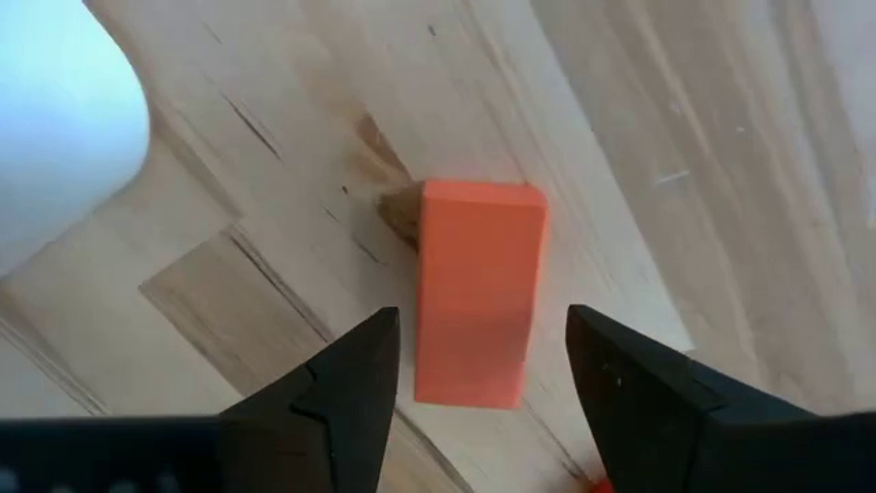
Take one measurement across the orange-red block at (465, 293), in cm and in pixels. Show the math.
Physical span: about 2.8 cm
Edge pixels: (419, 291), (533, 297)
Span in the image = sqrt((533 - 419)^2 + (297 - 291)^2) = 114 px
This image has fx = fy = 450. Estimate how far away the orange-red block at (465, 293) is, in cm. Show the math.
Distance = focal length * physical span / span in the image = 450 * 2.8 / 114 = 11.1 cm
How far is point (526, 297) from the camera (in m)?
0.109
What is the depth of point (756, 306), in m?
0.130
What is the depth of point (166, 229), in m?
0.121
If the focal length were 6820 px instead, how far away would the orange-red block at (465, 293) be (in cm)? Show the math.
Distance = focal length * physical span / span in the image = 6820 * 2.8 / 114 = 167.5 cm
